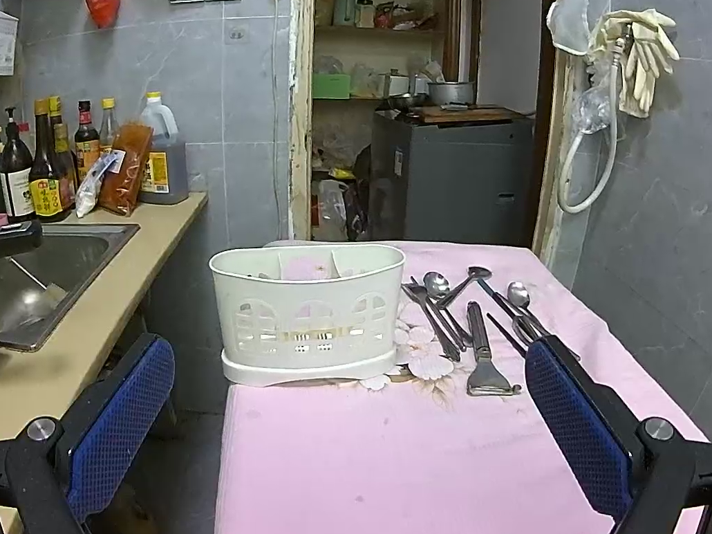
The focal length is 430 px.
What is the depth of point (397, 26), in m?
2.09
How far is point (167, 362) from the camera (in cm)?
10.3
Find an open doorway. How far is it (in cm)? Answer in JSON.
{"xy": [426, 47], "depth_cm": 220.2}
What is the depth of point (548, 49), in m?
1.04
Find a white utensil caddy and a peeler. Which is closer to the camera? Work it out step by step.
White utensil caddy: pixel (307, 313), depth ≈ 37.5 cm
Peeler: pixel (483, 351), depth ≈ 45.4 cm
Comparison: 37.5 < 45.4
Answer: white utensil caddy
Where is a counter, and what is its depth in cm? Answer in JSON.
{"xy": [32, 358], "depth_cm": 36.5}
